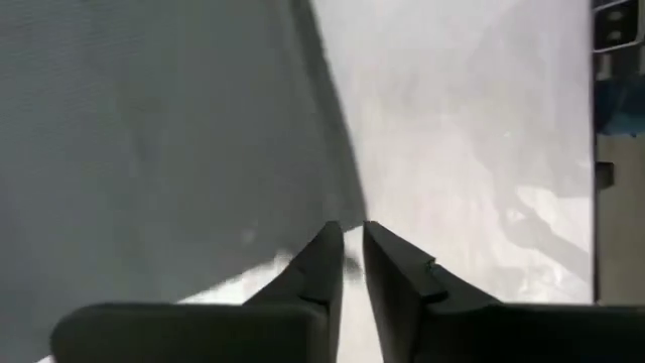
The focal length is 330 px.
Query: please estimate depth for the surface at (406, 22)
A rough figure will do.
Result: That's 288 millimeters.
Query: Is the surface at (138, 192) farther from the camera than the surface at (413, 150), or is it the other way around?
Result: The surface at (413, 150) is more distant.
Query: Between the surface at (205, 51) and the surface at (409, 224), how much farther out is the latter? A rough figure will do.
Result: My estimate is 63 millimeters.
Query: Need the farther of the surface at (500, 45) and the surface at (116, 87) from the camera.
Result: The surface at (500, 45) is more distant.
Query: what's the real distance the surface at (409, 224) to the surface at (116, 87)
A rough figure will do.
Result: ~270 millimeters
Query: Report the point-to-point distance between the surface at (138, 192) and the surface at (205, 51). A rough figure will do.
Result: Around 120 millimeters, point to point.
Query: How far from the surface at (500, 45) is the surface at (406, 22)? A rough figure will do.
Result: Straight line: 101 millimeters.
